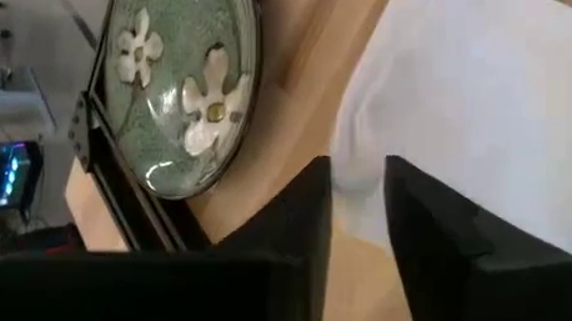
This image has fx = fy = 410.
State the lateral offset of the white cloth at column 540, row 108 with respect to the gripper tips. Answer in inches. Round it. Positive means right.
3
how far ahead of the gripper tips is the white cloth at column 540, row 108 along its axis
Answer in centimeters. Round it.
5
